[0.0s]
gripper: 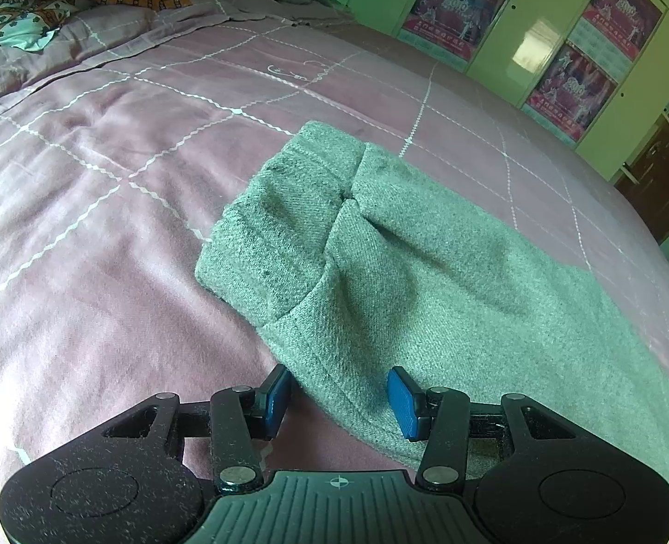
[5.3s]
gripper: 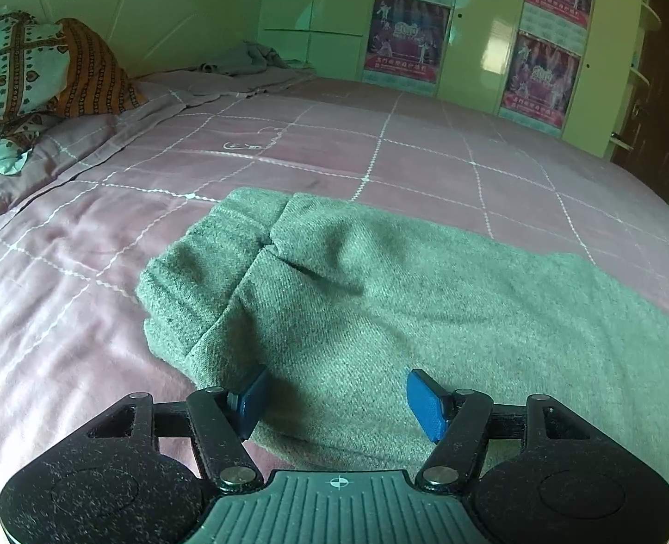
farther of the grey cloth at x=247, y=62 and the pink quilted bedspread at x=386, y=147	the grey cloth
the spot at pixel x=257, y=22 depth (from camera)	164.1 cm
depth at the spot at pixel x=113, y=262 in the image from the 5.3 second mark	22.3 cm
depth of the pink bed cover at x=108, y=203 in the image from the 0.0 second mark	16.4 cm
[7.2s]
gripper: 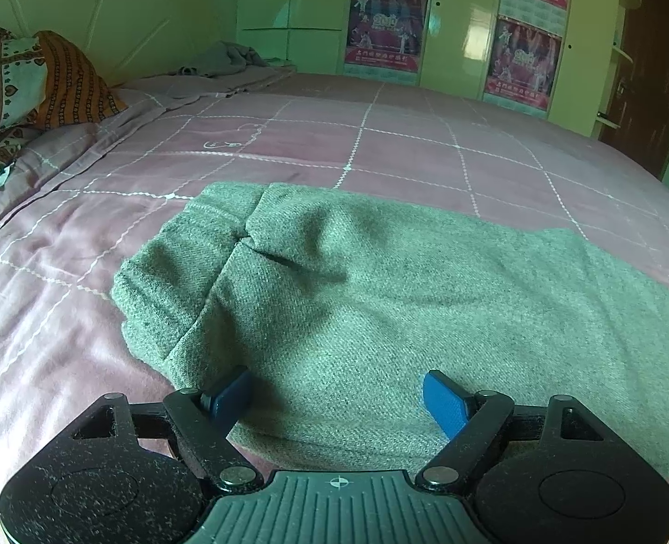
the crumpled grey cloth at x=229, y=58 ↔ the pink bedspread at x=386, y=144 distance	91.3 cm
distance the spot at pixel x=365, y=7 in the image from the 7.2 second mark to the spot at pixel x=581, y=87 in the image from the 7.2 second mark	136.1 cm
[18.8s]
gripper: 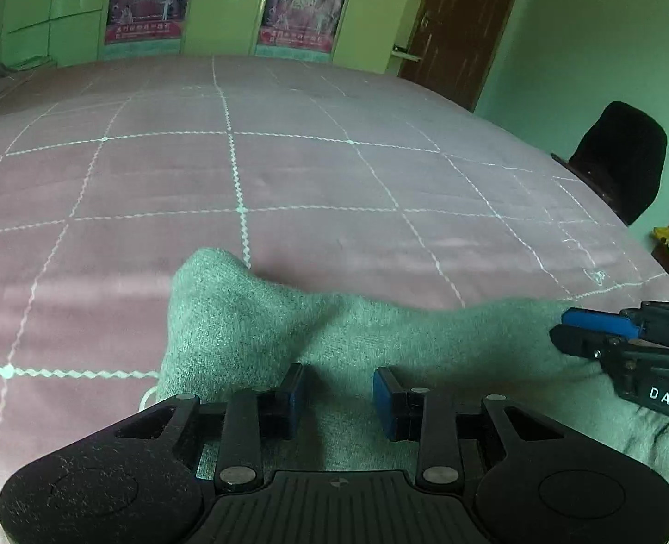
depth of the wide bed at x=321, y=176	33.8 cm
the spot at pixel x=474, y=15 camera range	202.8 cm
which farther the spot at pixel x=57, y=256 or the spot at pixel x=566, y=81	the spot at pixel x=566, y=81
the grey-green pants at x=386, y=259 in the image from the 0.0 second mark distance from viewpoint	16.6 cm
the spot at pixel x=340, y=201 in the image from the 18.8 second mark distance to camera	30.8 cm
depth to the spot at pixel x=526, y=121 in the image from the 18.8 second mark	224.3 cm
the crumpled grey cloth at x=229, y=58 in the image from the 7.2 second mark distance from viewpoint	100.7 cm
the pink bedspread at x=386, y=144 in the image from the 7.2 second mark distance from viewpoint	46.9 cm
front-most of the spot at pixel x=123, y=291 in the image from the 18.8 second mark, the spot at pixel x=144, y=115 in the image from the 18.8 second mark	the spot at pixel x=123, y=291 in the image from the 18.8 second mark
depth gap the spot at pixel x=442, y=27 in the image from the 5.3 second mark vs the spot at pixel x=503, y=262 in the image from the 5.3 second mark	120.7 cm
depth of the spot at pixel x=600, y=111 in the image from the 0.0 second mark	138.2 cm
